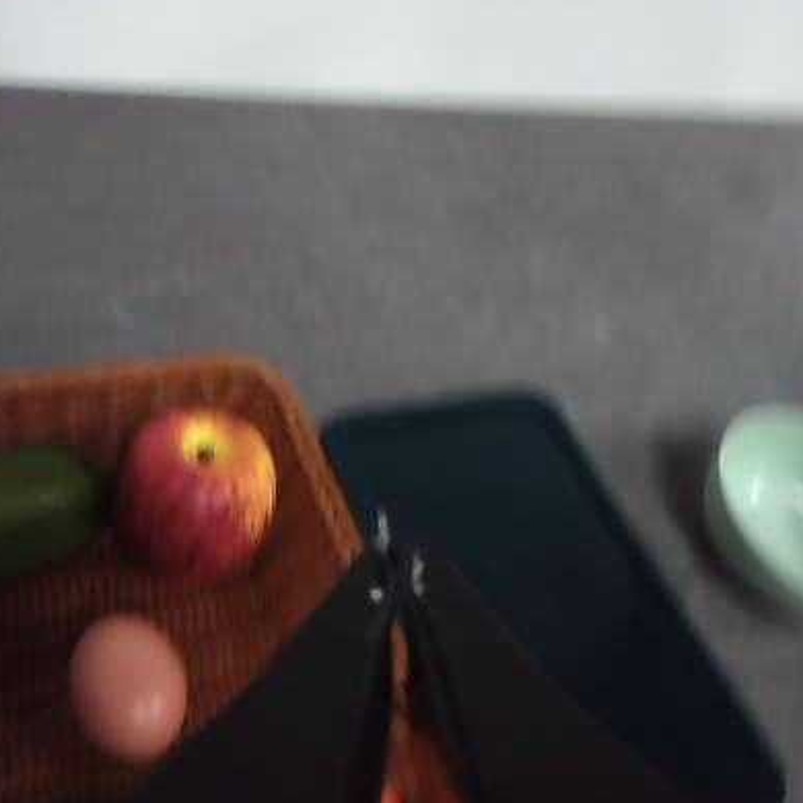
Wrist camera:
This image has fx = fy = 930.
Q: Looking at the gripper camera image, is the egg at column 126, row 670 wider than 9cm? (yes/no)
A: no
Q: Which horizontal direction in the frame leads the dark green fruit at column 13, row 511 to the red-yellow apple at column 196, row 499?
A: right
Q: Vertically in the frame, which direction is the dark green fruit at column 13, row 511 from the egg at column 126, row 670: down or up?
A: up
